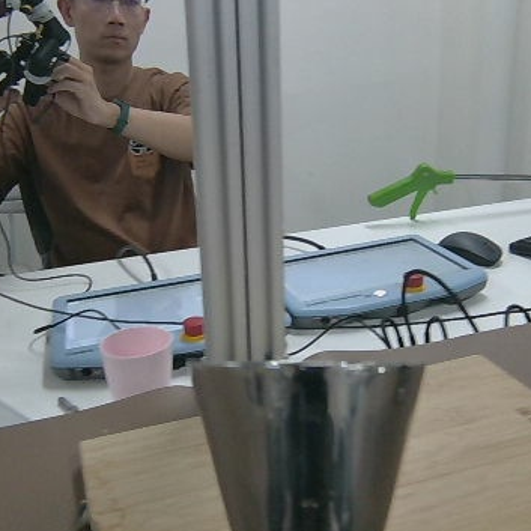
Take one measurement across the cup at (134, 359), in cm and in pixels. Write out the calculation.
Actual size ≈ 6.9 cm
Opposite edges: (104, 367), (170, 351)
Apparent size = √((170 - 104)² + (367 - 351)²) = 68 px
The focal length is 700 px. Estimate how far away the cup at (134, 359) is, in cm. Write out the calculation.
Distance from the camera = focal length × actual size / apparent size = 700 × 6.9 / 68 = 71.0 cm
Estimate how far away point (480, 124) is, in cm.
257.7
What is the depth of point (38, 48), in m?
1.109
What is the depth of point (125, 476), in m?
0.456
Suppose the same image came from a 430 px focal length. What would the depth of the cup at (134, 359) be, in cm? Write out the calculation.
Distance from the camera = focal length × actual size / apparent size = 430 × 6.9 / 68 = 43.6 cm
